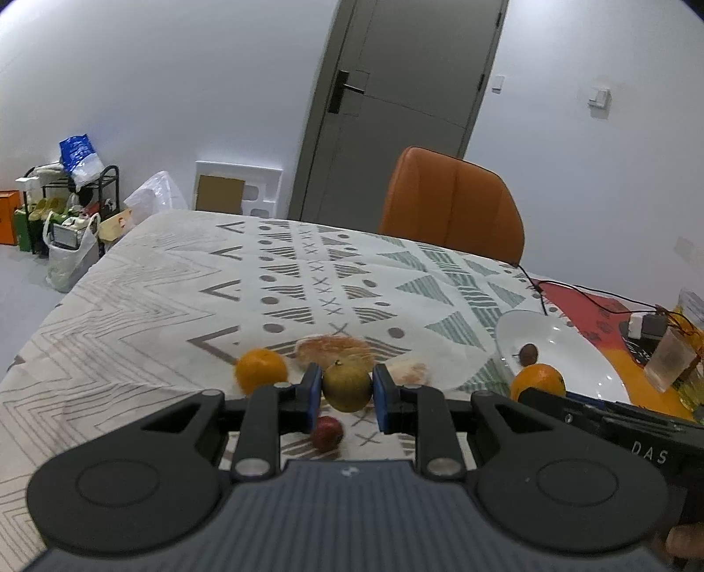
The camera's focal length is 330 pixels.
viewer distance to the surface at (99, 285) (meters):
0.268
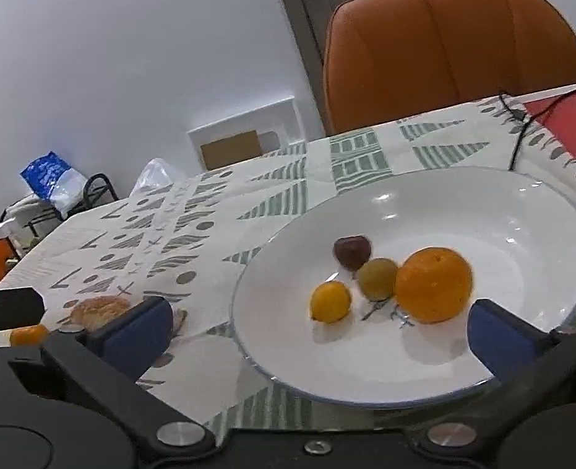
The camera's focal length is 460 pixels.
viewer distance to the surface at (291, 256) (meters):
0.312
